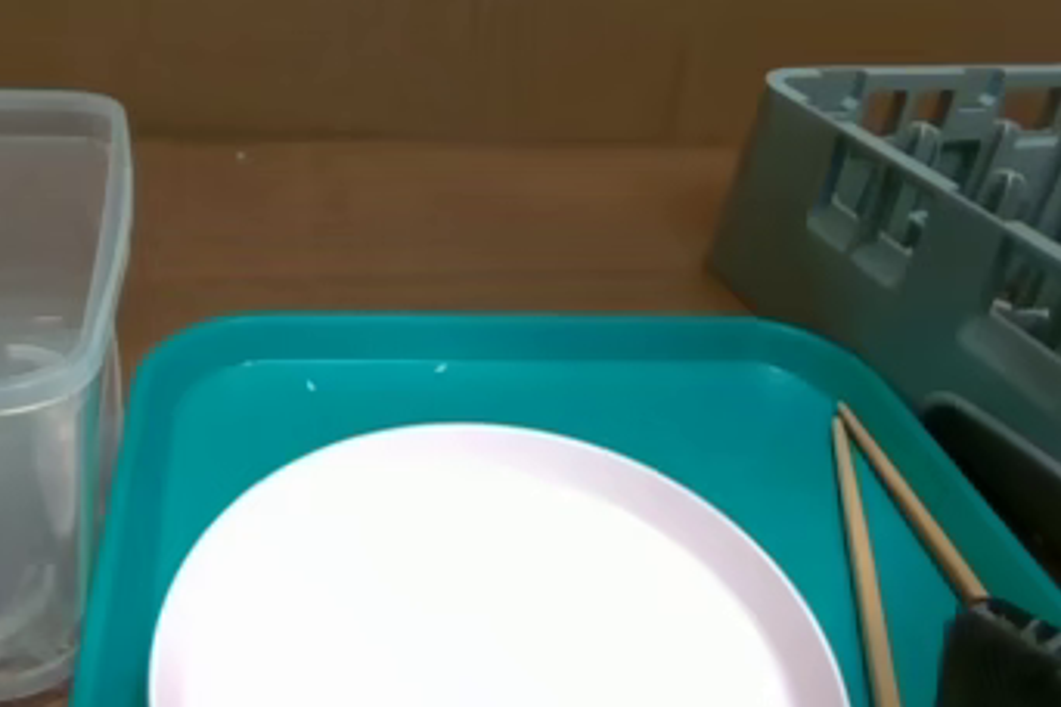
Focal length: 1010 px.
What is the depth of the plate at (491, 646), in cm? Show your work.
Actual span: about 18.7 cm
Edges: (156, 631), (820, 631)
Apparent span = 820 - 156 = 664 px
Distance from the camera = focal length * actual span / apparent span = 1010 * 18.7 / 664 = 28.4 cm
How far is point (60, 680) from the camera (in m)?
0.272
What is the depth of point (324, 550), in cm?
31.1
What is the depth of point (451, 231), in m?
0.533
